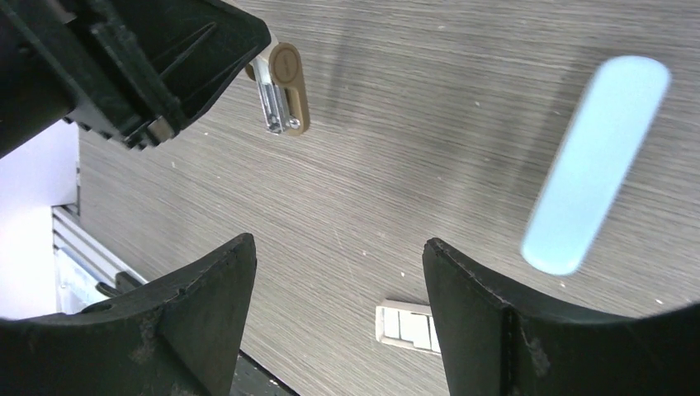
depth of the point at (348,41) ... 10.2 inches.
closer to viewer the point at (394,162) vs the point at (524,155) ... The point at (524,155).
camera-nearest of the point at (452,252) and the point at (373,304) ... The point at (452,252).
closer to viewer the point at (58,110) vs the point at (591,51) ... The point at (58,110).
